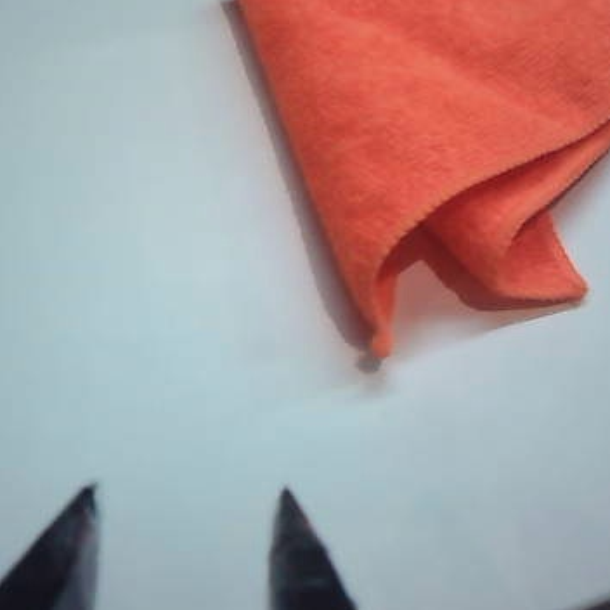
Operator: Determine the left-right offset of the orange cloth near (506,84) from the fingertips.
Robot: 0.084 m right.
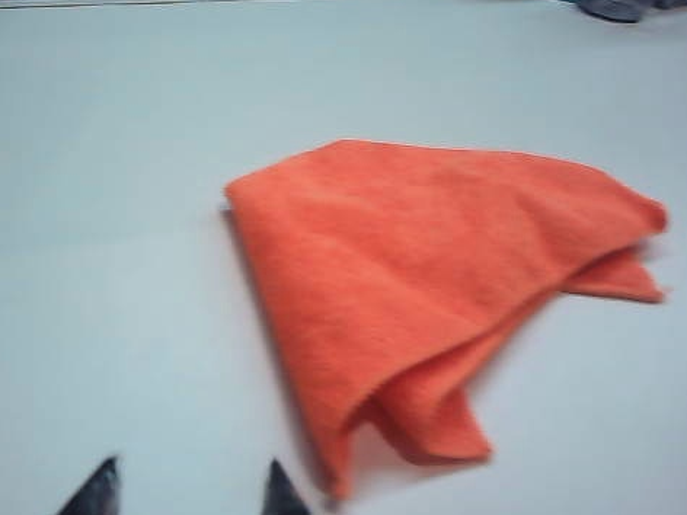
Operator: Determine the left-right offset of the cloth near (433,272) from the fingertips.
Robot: 0.085 m right.
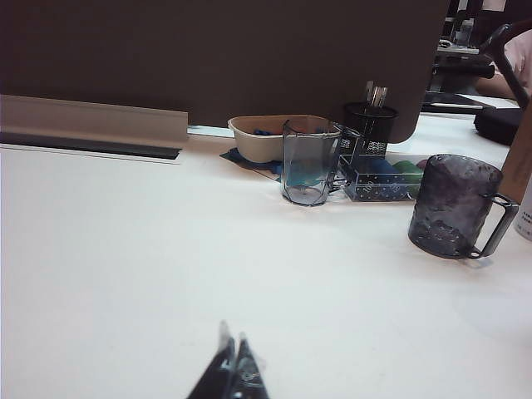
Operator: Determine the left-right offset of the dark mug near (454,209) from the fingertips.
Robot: 0.197 m right.
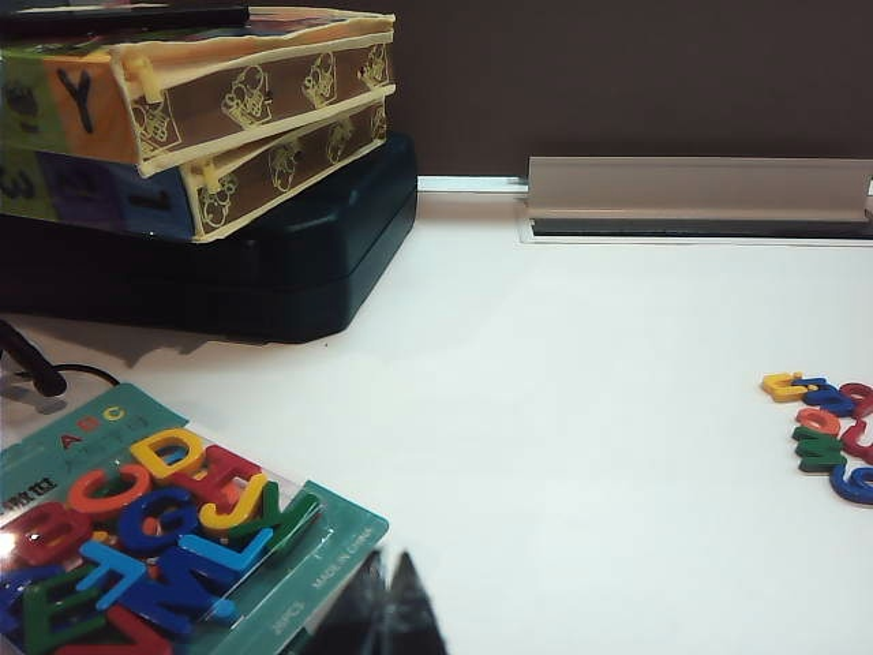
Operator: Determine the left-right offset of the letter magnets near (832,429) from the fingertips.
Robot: 0.224 m right.
